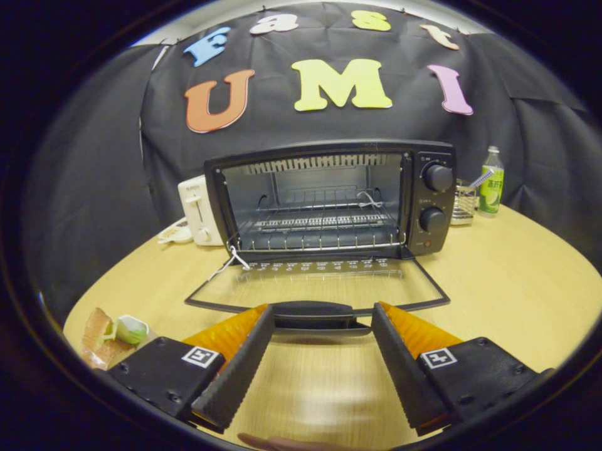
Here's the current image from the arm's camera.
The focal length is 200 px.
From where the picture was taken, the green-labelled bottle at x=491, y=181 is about 318mm away.
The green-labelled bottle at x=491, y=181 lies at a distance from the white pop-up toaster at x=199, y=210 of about 683mm.
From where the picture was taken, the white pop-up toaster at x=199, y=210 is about 368mm away.
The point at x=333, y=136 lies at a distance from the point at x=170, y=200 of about 718mm.
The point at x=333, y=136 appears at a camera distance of 629mm.
